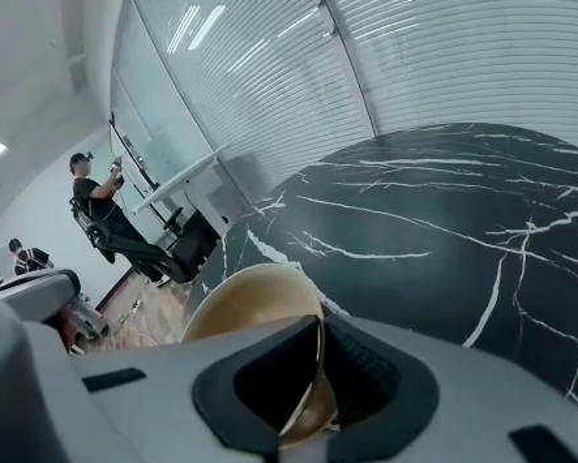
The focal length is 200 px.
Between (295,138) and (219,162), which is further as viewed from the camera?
(219,162)

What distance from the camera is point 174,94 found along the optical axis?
1136 millimetres

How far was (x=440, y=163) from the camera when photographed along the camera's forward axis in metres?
0.280

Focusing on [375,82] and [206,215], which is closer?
[375,82]

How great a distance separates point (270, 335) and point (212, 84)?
124.2cm

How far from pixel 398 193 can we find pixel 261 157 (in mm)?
935

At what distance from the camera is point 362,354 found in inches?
3.00

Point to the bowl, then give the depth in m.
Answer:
(244, 303), 0.153 m

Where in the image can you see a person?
[95, 196]

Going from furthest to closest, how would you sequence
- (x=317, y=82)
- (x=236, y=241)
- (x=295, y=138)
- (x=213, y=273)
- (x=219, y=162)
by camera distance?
(x=219, y=162) → (x=295, y=138) → (x=317, y=82) → (x=236, y=241) → (x=213, y=273)

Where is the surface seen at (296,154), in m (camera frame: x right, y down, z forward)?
(0.032, -0.377, 0.915)

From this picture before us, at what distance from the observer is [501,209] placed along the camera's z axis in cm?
15.5

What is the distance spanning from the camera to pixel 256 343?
7.8cm

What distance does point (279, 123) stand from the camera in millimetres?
839

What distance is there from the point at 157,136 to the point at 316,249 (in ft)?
7.468

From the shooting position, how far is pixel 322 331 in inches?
4.07

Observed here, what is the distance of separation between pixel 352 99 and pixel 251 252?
24.23 inches

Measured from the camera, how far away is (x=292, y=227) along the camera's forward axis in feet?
1.195

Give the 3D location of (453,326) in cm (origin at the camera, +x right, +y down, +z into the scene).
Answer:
(13.3, 8.3, 12.0)
